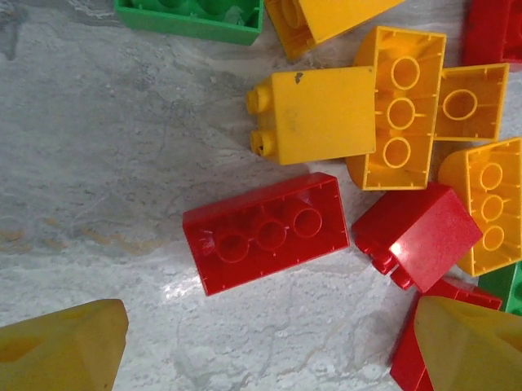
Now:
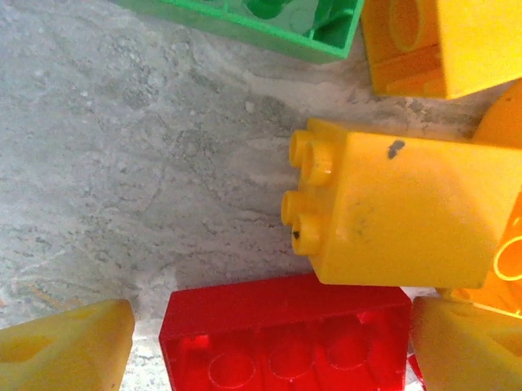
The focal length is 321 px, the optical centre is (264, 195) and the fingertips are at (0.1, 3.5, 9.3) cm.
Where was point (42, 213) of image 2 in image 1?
[87, 171]
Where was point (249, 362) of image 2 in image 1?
[243, 240]
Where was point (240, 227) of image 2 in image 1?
[221, 162]
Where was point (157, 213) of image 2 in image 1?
[165, 160]
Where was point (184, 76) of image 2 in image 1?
[169, 66]
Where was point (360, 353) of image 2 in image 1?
[315, 223]
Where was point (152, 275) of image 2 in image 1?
[167, 206]
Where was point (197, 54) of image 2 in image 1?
[175, 52]
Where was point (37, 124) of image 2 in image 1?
[79, 110]
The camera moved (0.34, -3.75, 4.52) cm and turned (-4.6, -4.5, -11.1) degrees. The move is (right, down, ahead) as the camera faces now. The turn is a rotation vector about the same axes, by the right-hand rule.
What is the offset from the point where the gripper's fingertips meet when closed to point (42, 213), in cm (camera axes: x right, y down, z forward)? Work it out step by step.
Match in image 1: (87, 171)
Lens distortion: small
Corrected for the turn = (87, 171) rotated by (4.6, 4.5, 11.1) degrees = (126, 116)
Shift in y = 116 − 213 = -97 px
Pixels from centre = 116 − 195 = -79 px
Depth = (focal length × move down − pixels from centre × move ahead) / shift = (321 × (-3.75) − (-79) × 4.52) / (-97) = (-1203.75 − (-357.08)) / (-97) = -846.67 / (-97) = 8.7 cm
Right of the camera = (x − centre x) × depth / focal length = (42 − 264) × 8.7 / 321 = -6.0 cm
Down from the camera = (y − centre y) × depth / focal length = (213 − 195) × 8.7 / 321 = 0.5 cm
From the fingertips = (right, down, depth) − fingertips = (-6.0, 0.5, 8.7) − (0.1, 3.5, 9.3) = (-6.1, -3.0, -0.6) cm
Would closing now pinch that exact spot? no
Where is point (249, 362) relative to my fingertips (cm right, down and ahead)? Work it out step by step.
Match in image 1: (243, 240)
Lens distortion: small
Corrected for the turn = (243, 240) rotated by (4.6, 4.5, 11.1) degrees = (262, 212)
Shift in y = 212 − 362 = -150 px
Pixels from centre = 212 − 195 = 17 px
Depth = (focal length × move down − pixels from centre × move ahead) / shift = (321 × (-3.75) − 17 × 4.52) / (-150) = (-1203.75 − 76.84) / (-150) = -1280.59 / (-150) = 8.5 cm
Right of the camera = (x − centre x) × depth / focal length = (249 − 264) × 8.5 / 321 = -0.4 cm
Down from the camera = (y − centre y) × depth / focal length = (362 − 195) × 8.5 / 321 = 4.4 cm
From the fingertips = (right, down, depth) − fingertips = (-0.4, 4.4, 8.5) − (0.1, 3.5, 9.3) = (-0.5, 0.9, -0.8) cm
Would closing now pinch that exact spot? yes
